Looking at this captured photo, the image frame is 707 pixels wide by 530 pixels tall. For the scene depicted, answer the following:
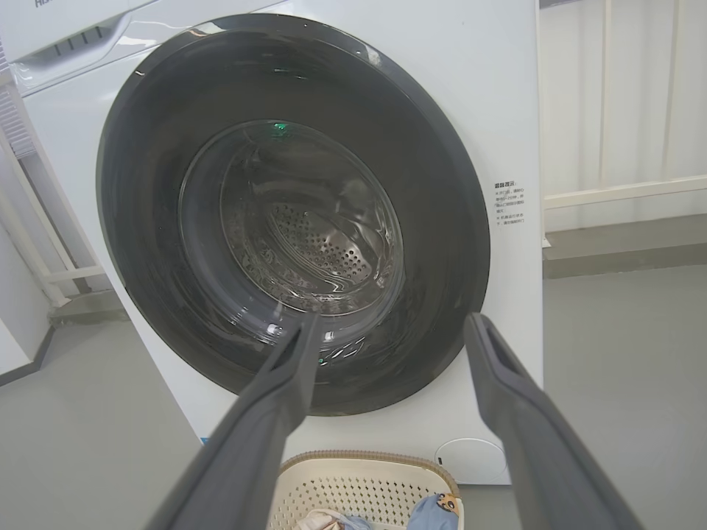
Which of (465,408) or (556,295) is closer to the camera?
(465,408)

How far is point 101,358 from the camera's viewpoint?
4.820 ft

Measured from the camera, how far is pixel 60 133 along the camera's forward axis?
0.488m

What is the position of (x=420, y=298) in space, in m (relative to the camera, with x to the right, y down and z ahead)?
(0.080, 0.040, 0.431)

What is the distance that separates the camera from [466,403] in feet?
1.630

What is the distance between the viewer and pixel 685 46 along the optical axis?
1023mm

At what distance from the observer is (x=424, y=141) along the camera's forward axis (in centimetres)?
35.0

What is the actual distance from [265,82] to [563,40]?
1189 millimetres

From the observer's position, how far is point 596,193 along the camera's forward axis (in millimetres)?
1219

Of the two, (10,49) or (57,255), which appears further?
(57,255)

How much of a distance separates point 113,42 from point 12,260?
1.900 metres

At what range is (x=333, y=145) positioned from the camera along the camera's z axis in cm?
41.4

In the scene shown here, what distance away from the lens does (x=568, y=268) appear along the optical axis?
46.13 inches

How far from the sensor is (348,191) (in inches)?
17.88

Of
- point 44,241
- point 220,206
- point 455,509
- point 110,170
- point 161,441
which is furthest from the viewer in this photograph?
point 44,241

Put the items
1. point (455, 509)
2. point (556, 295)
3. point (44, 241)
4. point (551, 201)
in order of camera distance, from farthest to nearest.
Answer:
point (44, 241), point (551, 201), point (556, 295), point (455, 509)

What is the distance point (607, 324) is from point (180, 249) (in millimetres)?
1004

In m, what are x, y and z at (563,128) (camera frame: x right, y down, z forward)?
(0.717, -0.471, 1.215)

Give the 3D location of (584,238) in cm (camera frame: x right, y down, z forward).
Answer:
(84.3, -9.8, 126.6)

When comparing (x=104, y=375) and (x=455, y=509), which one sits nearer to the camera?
(x=455, y=509)

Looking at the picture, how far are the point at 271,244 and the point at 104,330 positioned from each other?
163.9 cm

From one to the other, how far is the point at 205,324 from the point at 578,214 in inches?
54.57

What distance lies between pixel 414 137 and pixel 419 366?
270 mm
